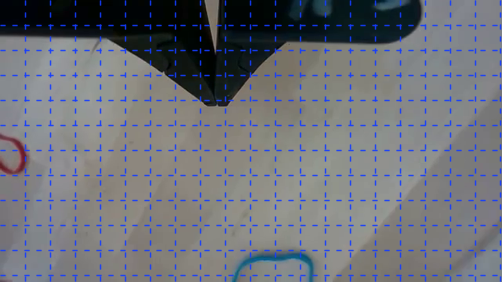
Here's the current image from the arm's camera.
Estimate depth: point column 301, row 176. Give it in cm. 16.7
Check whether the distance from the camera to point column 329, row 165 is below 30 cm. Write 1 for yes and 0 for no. 1
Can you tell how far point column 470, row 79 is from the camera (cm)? 13.9
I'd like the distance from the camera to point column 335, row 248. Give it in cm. 16.8
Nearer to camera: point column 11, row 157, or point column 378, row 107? point column 378, row 107
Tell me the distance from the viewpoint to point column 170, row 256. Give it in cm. 19.7
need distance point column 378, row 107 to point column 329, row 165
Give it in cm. 4.6
